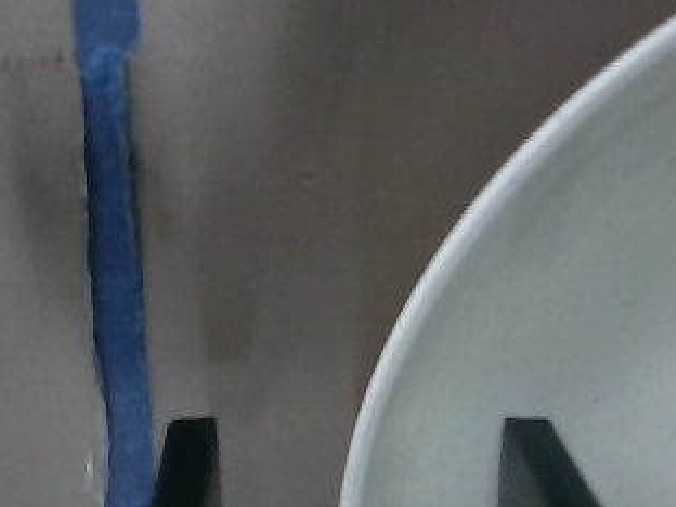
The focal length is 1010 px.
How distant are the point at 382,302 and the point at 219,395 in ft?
0.110

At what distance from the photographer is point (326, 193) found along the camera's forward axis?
0.545ft

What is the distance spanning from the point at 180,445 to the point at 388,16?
71 millimetres

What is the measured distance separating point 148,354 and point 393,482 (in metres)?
0.048

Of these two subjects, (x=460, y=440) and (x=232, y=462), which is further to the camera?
(x=232, y=462)

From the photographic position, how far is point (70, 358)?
17.5cm

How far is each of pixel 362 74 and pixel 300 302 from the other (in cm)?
4.1

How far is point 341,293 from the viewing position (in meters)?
0.174

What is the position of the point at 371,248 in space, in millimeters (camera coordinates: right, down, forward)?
(6, -1, 171)

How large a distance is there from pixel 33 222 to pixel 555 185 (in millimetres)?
83

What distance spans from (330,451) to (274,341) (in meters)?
0.025

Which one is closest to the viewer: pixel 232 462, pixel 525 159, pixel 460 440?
pixel 525 159

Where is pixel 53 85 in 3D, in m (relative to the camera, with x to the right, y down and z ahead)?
(-0.044, -0.026, 0.156)

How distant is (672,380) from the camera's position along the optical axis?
171 mm

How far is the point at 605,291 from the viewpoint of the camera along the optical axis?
0.161 m

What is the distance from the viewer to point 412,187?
0.548 ft

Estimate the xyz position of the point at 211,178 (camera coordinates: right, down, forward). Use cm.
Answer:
(-2.1, -1.2, 16.4)

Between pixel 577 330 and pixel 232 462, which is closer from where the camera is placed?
pixel 577 330

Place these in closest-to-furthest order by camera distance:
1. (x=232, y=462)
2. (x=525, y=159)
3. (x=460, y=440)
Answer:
(x=525, y=159), (x=460, y=440), (x=232, y=462)

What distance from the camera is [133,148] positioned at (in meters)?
0.161

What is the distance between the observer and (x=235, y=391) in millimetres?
180

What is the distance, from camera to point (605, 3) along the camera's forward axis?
0.157m

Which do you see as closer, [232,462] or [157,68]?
[157,68]
